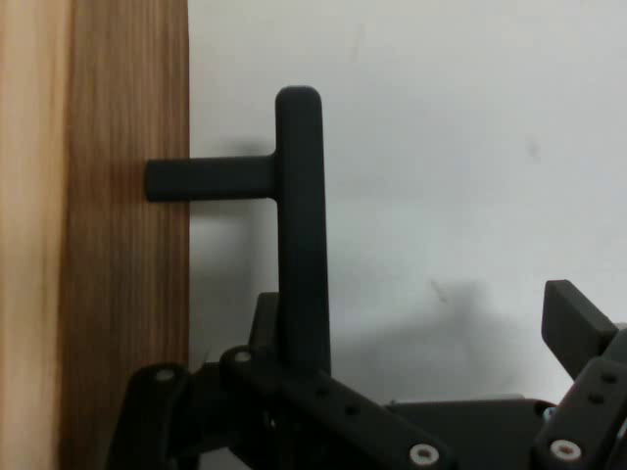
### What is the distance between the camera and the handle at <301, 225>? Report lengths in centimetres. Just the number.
16.1

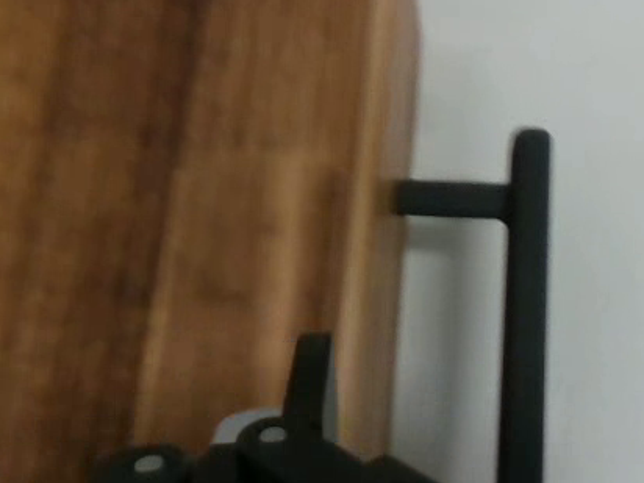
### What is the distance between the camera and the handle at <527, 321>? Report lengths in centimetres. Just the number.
30.7

